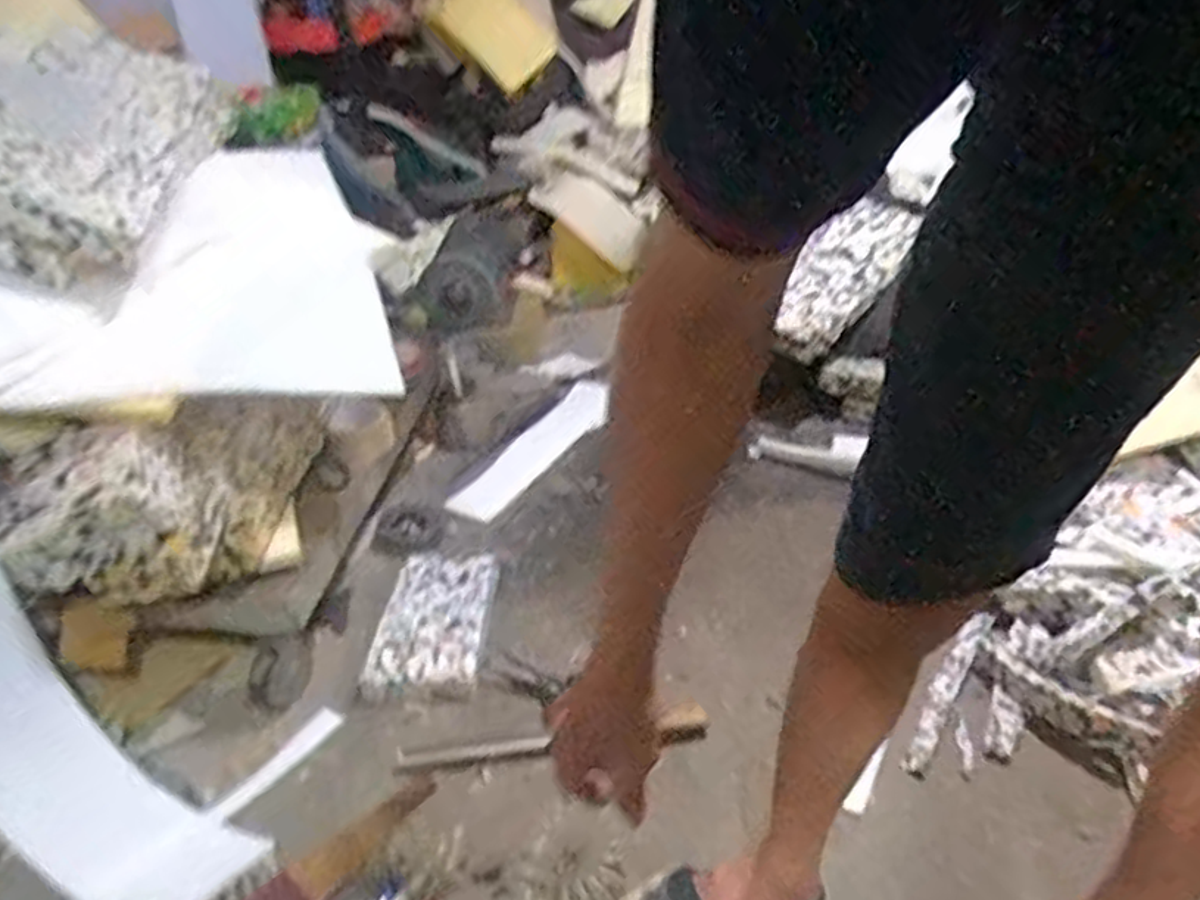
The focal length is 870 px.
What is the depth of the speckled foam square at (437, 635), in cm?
128.3
